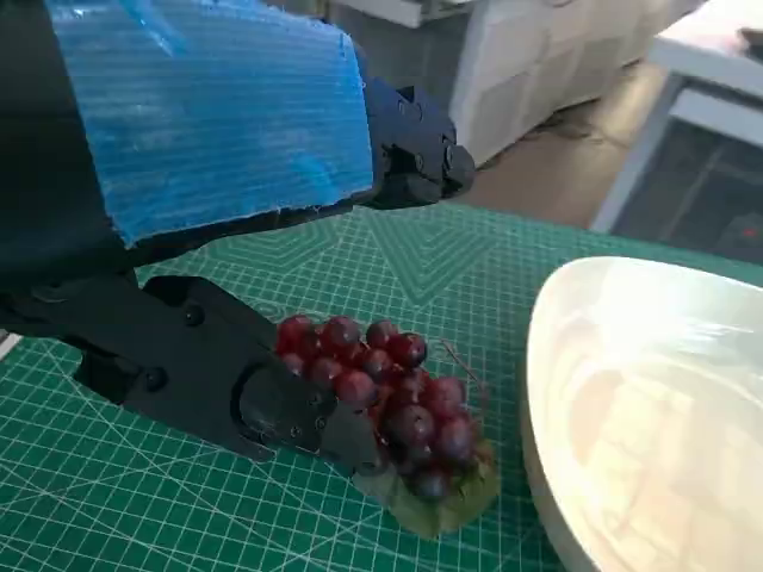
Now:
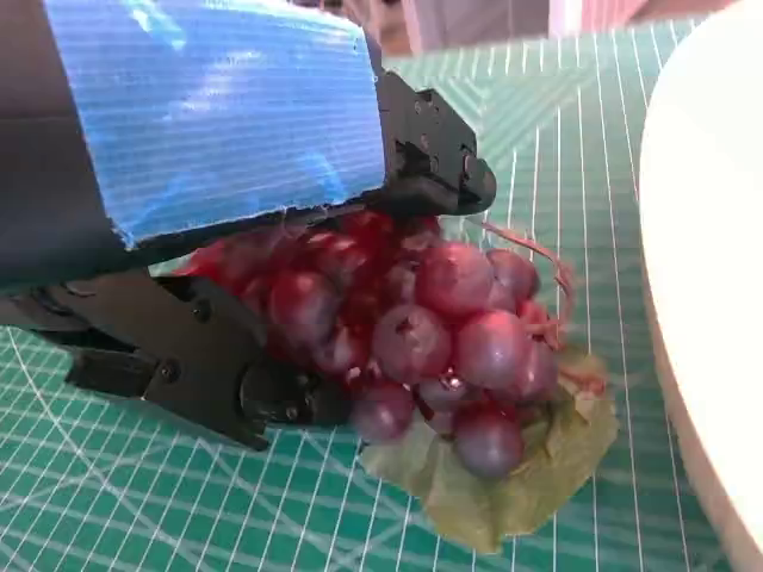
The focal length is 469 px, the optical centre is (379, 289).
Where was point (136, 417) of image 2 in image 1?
[180, 429]
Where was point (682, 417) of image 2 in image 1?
[535, 461]
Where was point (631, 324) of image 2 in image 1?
[504, 414]
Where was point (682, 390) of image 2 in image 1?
[537, 450]
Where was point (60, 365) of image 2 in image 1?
hidden
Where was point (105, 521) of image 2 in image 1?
[167, 500]
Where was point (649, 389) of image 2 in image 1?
[510, 451]
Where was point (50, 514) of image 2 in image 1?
[117, 492]
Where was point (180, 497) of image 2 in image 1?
[226, 488]
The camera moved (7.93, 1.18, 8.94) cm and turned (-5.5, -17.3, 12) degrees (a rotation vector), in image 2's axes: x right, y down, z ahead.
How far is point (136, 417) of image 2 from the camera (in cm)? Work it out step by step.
In image 1: (180, 429)
Lens distortion: small
Without the rotation = (180, 429) rotated by (5.5, 17.3, -12) degrees = (359, 394)
Shift in x = 359 - 136 = 223 px
Pixels from centre = 359 - 379 = -20 px
Depth = (focal length · move right - pixels from centre · move ahead) / shift = (469 · 7.93 - (-20) · 8.94) / 223 = (3719.17 - (-178.8)) / 223 = 3897.97 / 223 = 17.5 cm
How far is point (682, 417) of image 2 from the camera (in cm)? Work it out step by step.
In image 1: (535, 461)
Lens distortion: small
Without the rotation = (535, 461) rotated by (5.5, 17.3, -12) degrees = (742, 380)
Shift in x = 742 - 682 = 60 px
Pixels from centre = 742 - 379 = 363 px
Depth = (focal length · move right - pixels from centre · move ahead) / shift = (469 · 7.93 - 363 · 8.94) / 60 = (3719.17 - 3245.22) / 60 = 473.95 / 60 = 7.9 cm
